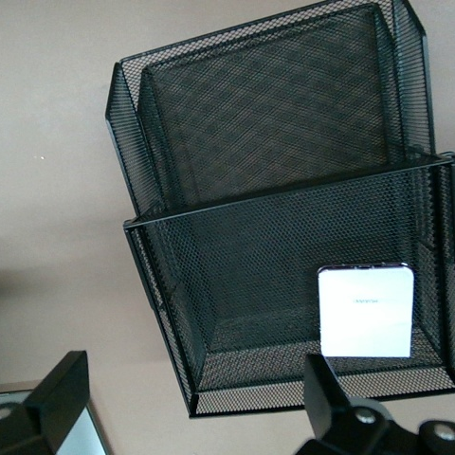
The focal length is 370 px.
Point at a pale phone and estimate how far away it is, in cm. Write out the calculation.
Position in the image: (366, 300)
Edges: (319, 310), (412, 310)
Span in the image = 412 - 319 = 93 px
Actual span ≈ 7.4 cm
Distance = focal length × actual span / span in the image = 370 × 7.4 / 93 = 29.4 cm
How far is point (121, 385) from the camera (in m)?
0.55
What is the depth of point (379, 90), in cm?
37.8
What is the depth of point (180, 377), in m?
0.34
